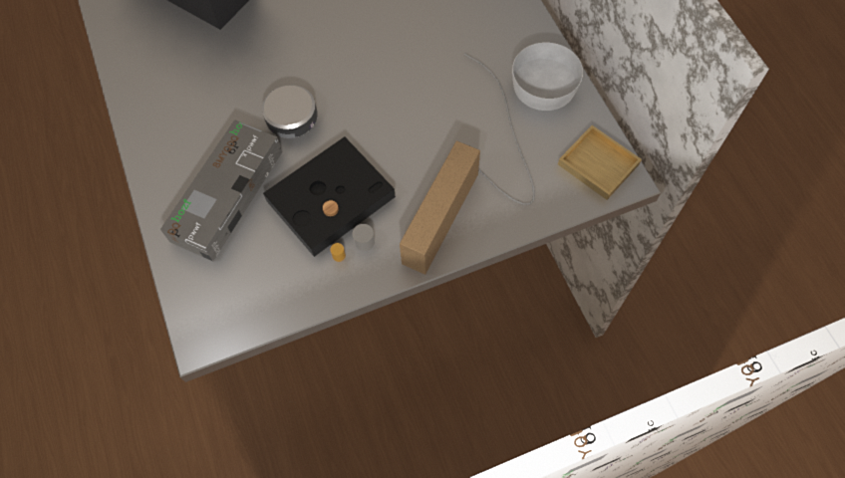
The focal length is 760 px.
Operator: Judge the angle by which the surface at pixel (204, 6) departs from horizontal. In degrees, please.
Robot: About 90°
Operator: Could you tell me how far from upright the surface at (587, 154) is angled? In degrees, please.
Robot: About 90°
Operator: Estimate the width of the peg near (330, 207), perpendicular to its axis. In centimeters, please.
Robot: About 2 centimetres
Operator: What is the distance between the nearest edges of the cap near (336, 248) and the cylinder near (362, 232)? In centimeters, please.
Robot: About 2 centimetres
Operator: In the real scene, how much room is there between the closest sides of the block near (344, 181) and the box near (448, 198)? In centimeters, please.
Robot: About 6 centimetres
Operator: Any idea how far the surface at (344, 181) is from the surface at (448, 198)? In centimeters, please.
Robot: About 17 centimetres
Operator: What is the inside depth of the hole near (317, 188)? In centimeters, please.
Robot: About 1 centimetre
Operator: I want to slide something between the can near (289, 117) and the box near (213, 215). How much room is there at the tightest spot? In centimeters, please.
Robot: About 2 centimetres
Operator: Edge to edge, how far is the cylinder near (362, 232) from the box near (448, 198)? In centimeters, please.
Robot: About 5 centimetres
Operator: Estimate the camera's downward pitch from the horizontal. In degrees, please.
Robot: About 65°
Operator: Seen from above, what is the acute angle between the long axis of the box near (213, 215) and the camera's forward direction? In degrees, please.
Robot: About 27°
